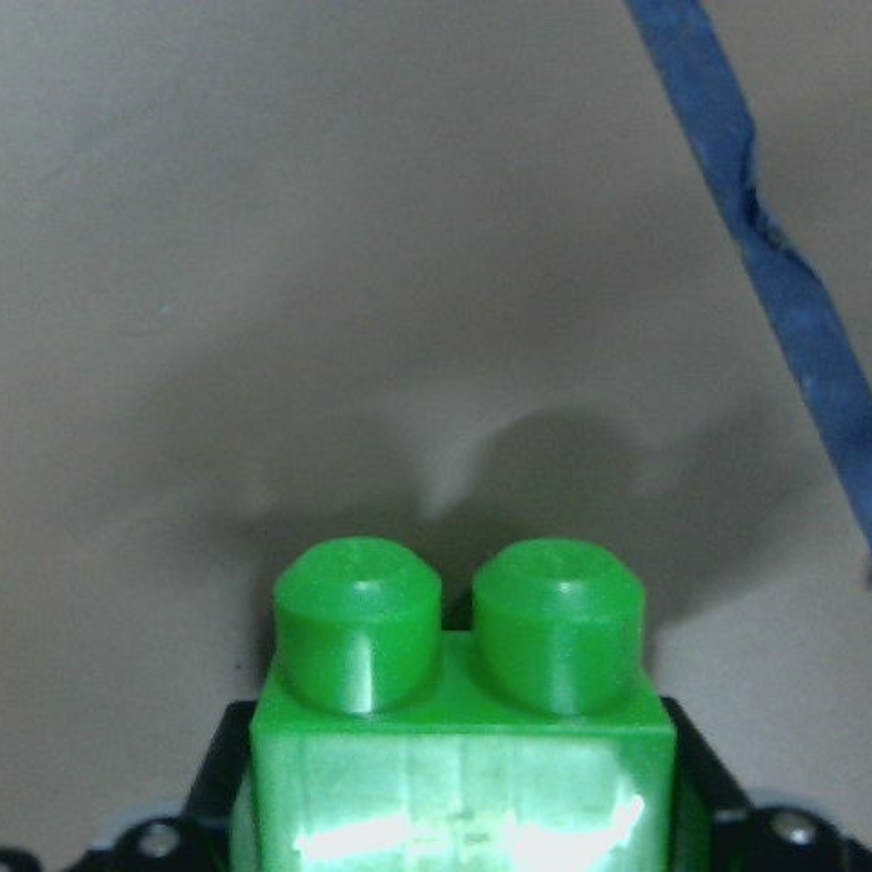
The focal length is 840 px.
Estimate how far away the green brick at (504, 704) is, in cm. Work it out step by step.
Actual span ≈ 6.2 cm
Opposite edges: (260, 704), (660, 704)
Span in the image = 660 − 260 = 400 px
Distance = focal length × actual span / span in the image = 840 × 6.2 / 400 = 13.0 cm
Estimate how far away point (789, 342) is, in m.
0.138
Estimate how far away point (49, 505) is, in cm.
15.5
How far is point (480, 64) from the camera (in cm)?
13.3
